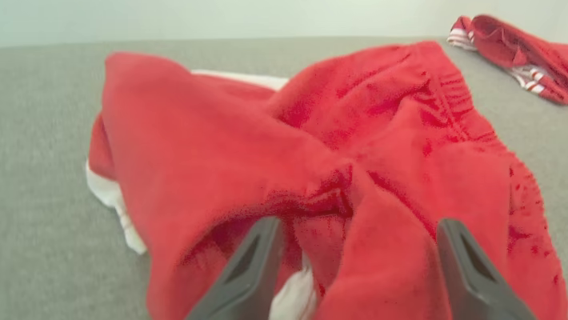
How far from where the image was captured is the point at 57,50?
29.9 cm

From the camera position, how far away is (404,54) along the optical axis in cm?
21.2

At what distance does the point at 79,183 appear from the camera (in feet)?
0.611

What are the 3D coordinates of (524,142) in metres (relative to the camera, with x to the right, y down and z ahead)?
(0.183, -0.015, 0.278)

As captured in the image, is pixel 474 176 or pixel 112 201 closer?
pixel 474 176

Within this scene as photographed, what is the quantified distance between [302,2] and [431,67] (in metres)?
0.447

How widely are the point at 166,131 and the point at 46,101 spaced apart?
11.4cm

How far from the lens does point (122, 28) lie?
21.00 inches

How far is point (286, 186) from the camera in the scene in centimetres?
13.7

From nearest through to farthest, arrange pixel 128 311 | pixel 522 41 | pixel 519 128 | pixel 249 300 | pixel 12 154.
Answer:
pixel 249 300 → pixel 128 311 → pixel 12 154 → pixel 519 128 → pixel 522 41

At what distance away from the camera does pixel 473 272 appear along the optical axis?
0.081 meters

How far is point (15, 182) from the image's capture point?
18.3cm

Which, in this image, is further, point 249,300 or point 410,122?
point 410,122

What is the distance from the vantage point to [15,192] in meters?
0.178

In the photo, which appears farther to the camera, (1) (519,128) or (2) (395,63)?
(1) (519,128)

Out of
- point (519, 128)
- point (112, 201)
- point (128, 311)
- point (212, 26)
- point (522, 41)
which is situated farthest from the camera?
point (212, 26)

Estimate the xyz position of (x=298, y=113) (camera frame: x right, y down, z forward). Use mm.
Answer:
(7, -22, 196)

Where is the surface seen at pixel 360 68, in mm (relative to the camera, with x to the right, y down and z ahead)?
(41, -48, 211)

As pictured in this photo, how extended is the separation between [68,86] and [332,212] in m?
0.194

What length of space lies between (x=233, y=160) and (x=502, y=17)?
0.828 m

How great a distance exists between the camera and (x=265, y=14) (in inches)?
23.40

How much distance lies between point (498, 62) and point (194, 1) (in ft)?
1.253

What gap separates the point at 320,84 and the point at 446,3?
0.624 m
